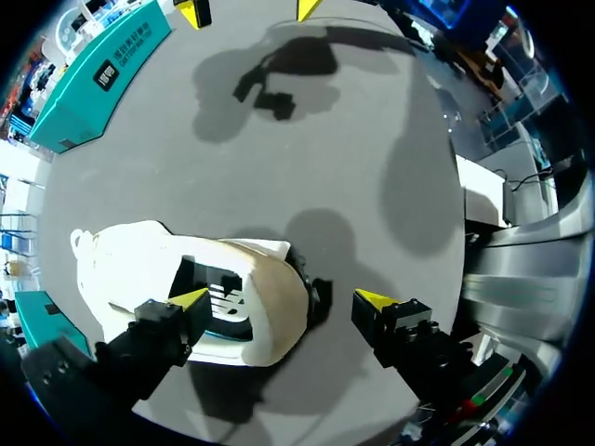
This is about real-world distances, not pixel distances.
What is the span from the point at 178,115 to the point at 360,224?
27.8 centimetres

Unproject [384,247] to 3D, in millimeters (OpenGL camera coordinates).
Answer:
(100, -27, -193)

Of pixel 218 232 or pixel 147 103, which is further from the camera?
pixel 147 103

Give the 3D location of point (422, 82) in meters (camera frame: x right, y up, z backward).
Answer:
(0.242, 0.257, -0.229)

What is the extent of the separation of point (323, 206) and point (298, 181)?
37mm

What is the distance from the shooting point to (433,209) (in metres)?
0.199

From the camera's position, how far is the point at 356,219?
0.197m

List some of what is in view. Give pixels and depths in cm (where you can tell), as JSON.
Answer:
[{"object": "matte grey table", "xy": [307, 138], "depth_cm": 20.9}, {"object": "cream shoe", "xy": [129, 268]}]

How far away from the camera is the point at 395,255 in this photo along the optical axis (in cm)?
19.2

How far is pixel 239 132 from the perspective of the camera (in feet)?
0.689

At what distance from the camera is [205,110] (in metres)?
0.215

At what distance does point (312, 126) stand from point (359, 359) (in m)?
0.276

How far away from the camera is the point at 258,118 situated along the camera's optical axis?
0.212 metres

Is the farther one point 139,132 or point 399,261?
point 139,132

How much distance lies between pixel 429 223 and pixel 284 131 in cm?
20.6

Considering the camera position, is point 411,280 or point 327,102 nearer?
point 411,280

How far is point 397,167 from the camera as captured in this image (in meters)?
0.205

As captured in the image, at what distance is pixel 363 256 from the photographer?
0.192m
